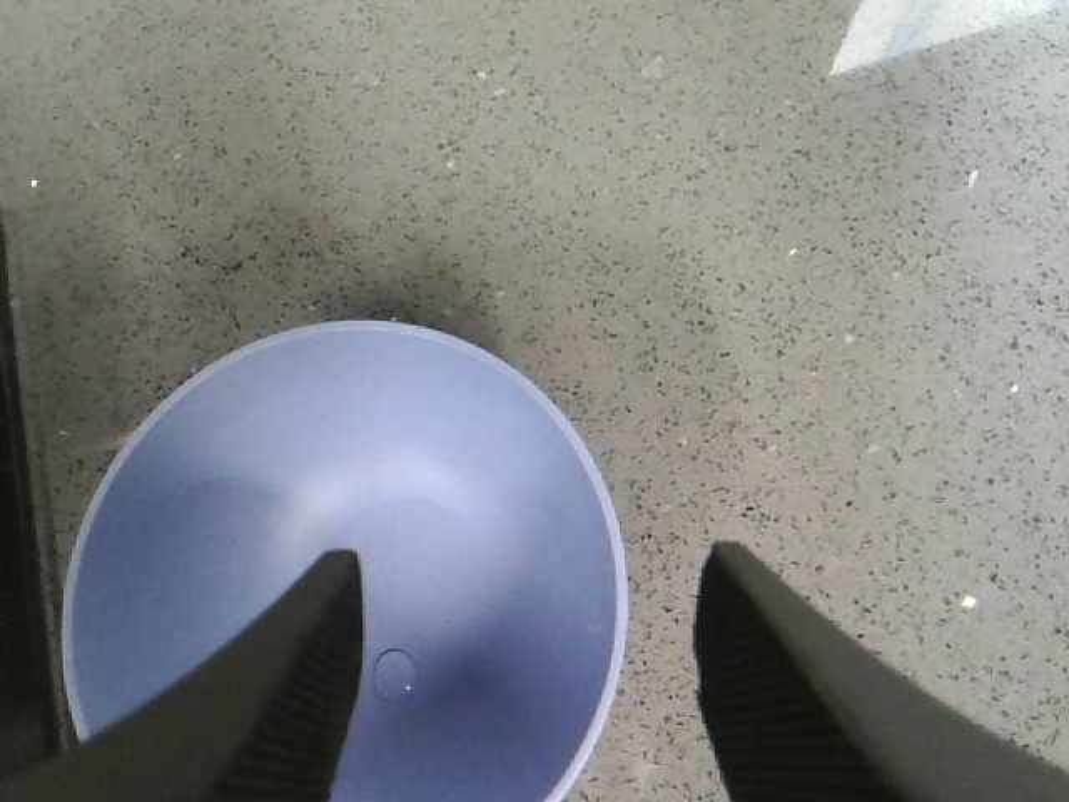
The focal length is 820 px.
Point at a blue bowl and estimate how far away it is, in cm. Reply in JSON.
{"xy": [388, 441], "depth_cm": 28.6}
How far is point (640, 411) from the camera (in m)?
0.299
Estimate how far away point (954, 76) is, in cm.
32.6
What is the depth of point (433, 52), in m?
0.348
